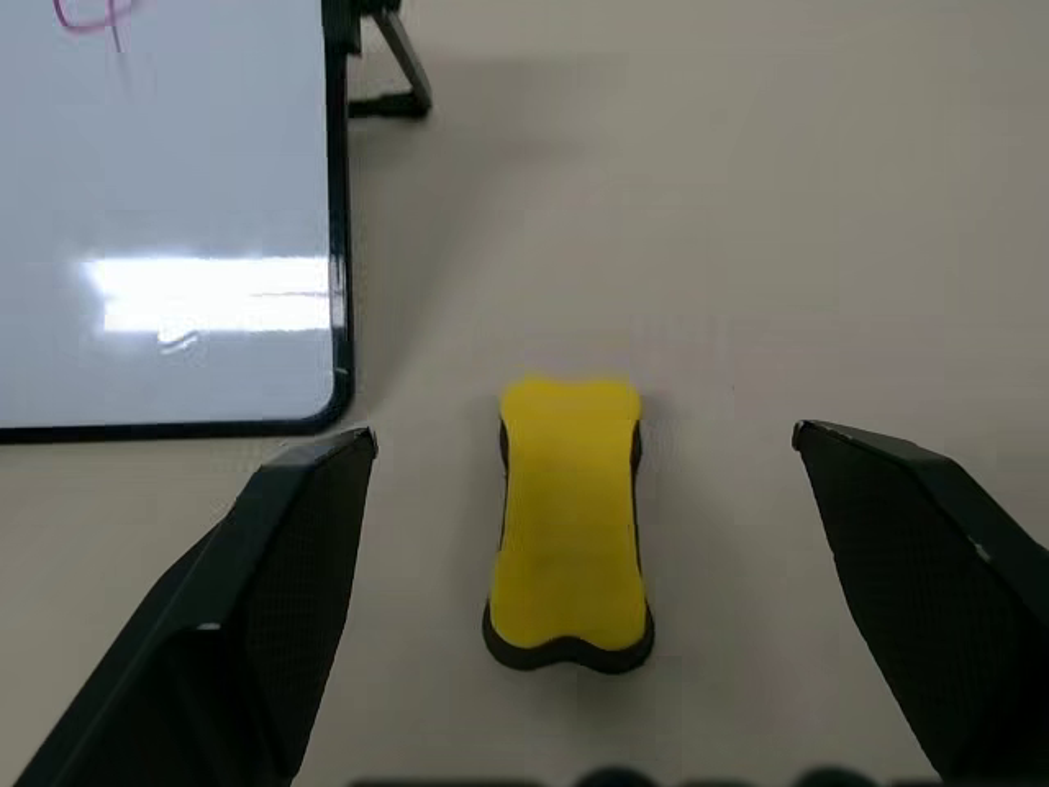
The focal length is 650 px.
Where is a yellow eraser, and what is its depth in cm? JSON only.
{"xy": [566, 599], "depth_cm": 13.9}
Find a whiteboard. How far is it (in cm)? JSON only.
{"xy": [172, 294], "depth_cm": 18.4}
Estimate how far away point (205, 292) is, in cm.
18.4
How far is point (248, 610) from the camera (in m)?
0.060
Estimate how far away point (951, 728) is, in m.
0.068
